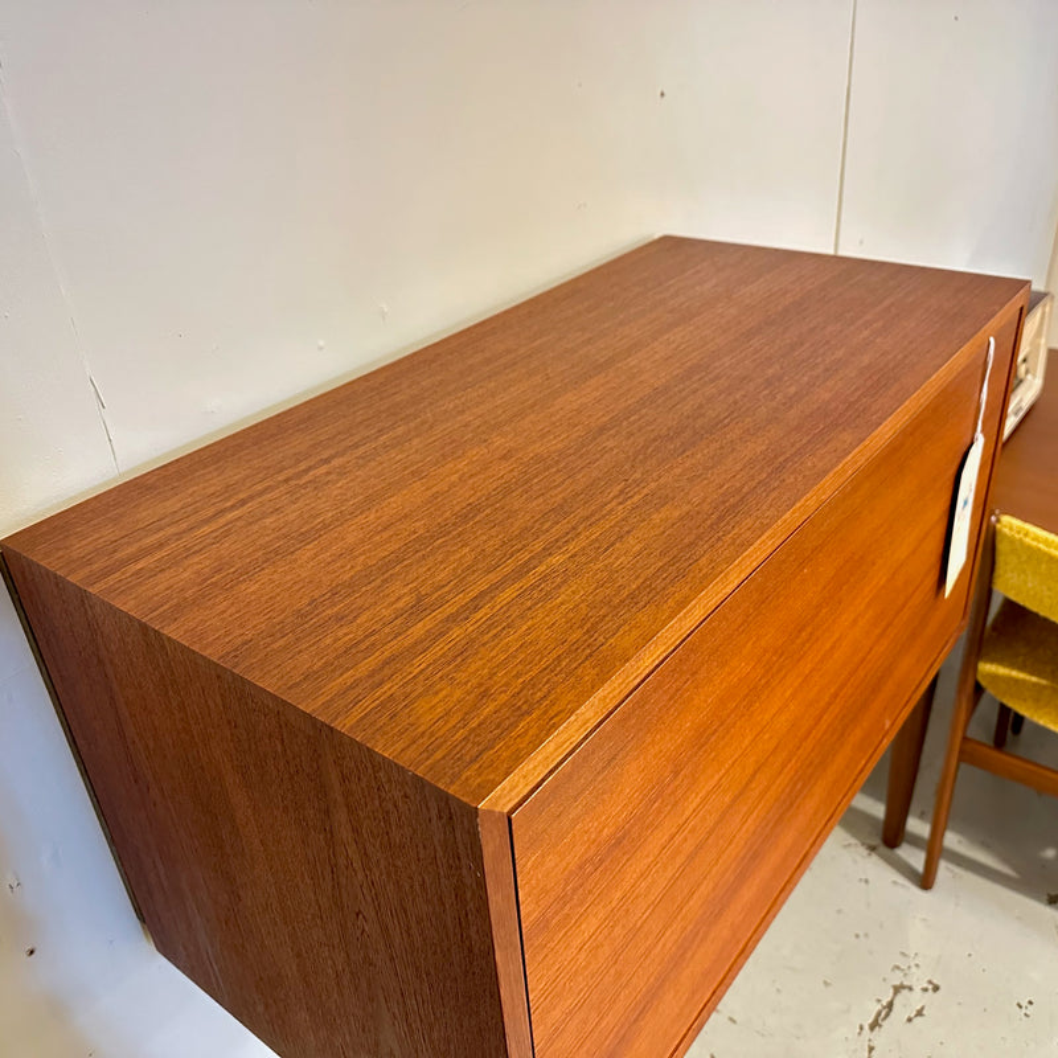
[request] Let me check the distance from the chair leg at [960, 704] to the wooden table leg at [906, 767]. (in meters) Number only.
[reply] 0.20
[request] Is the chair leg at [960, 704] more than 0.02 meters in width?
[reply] Yes
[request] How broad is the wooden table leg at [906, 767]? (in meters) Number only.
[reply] 0.05
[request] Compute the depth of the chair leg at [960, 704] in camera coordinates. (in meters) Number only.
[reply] 2.39
